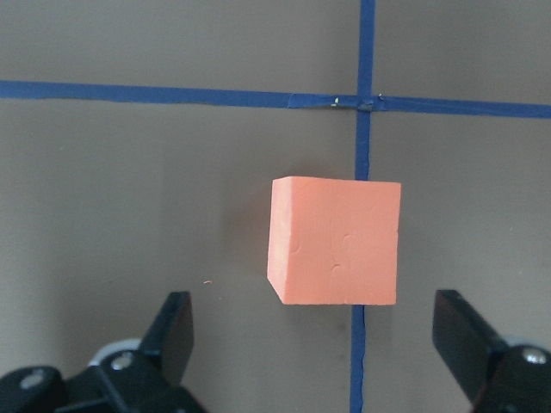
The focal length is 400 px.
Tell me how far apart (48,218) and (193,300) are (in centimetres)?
9.9

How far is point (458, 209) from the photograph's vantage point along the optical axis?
283mm

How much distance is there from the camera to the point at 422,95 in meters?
0.276

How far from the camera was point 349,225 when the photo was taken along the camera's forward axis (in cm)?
19.3

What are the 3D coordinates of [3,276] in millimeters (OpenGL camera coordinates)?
(-160, -40, -232)

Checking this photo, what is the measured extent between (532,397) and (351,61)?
23.1 cm

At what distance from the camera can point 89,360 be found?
0.782 feet

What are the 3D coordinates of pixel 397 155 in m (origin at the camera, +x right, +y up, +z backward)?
(0.083, 0.037, -0.277)

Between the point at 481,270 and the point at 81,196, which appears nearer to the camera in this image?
the point at 81,196

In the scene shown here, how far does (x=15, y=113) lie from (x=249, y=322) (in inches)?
7.41

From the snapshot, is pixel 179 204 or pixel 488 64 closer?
pixel 179 204

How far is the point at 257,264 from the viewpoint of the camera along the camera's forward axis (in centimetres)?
25.7

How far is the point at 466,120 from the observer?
0.287 meters

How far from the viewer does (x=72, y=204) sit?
0.785 ft

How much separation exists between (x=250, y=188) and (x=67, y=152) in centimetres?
11.1

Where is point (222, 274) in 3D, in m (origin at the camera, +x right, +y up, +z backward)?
(-0.035, -0.042, -0.253)

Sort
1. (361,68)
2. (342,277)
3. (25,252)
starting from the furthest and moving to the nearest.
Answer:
(361,68) → (25,252) → (342,277)

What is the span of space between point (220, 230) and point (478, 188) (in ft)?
0.606

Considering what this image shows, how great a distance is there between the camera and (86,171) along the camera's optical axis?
0.240 meters

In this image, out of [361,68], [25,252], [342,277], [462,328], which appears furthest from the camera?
[361,68]

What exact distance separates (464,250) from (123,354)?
250mm

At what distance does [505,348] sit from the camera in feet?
0.341
